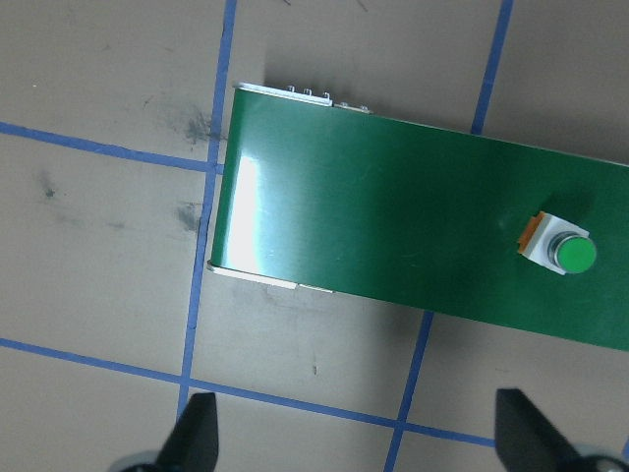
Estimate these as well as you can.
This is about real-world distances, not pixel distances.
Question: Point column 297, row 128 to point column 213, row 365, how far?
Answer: 28.0 cm

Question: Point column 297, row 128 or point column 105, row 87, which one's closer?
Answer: Point column 297, row 128

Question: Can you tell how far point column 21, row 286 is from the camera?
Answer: 49.1 cm

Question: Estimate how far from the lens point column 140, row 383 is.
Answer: 50.6 cm

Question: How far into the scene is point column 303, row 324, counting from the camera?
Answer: 47.7 cm

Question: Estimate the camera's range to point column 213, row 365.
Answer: 49.5 cm

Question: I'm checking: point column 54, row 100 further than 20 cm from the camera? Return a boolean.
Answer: True

